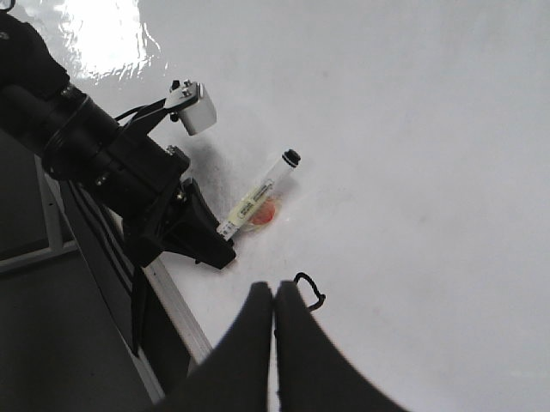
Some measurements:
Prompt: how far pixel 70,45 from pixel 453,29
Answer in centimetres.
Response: 51.2

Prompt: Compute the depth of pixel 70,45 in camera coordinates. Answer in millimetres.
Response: 599

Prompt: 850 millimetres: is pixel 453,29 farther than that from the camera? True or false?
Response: False

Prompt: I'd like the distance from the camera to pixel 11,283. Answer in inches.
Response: 49.3

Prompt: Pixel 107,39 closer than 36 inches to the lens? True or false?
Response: True

